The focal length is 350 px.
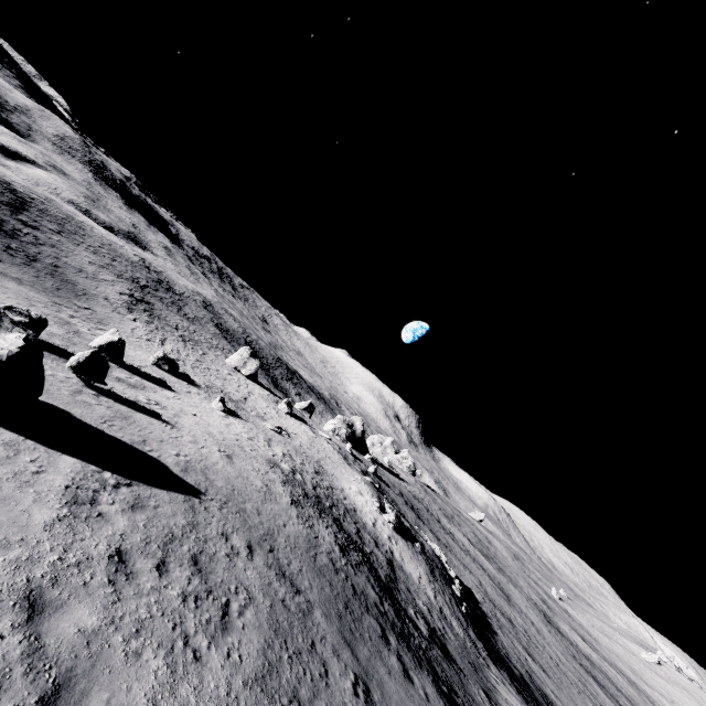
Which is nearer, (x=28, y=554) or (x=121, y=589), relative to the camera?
(x=28, y=554)

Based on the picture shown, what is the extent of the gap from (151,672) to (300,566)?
26.5 ft

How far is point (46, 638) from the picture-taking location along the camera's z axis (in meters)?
5.58

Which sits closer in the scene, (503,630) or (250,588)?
(250,588)

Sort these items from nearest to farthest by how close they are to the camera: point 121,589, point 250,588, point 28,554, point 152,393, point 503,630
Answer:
1. point 28,554
2. point 121,589
3. point 250,588
4. point 152,393
5. point 503,630

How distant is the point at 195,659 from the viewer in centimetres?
700

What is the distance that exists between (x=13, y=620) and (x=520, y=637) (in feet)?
186

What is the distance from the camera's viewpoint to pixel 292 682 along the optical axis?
824 centimetres

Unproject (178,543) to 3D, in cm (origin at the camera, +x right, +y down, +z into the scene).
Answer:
(-488, 531, 984)

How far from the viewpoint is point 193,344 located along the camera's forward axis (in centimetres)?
5778

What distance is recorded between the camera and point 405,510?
55.0 meters

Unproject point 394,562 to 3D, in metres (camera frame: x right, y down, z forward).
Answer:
(3.06, 15.47, 26.12)

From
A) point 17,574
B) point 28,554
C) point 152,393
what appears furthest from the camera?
point 152,393

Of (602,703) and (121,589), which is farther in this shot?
(602,703)

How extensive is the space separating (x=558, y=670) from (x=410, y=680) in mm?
49536

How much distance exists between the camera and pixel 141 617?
7.03 metres

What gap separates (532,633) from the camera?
5119cm

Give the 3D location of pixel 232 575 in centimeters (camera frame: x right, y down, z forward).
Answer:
(-349, 643, 1021)

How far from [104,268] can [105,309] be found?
16628 millimetres

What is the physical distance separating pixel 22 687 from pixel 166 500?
668cm

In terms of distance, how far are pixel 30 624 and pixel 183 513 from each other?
5838mm

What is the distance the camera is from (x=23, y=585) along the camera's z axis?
6.09 meters

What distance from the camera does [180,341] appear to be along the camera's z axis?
2131 inches
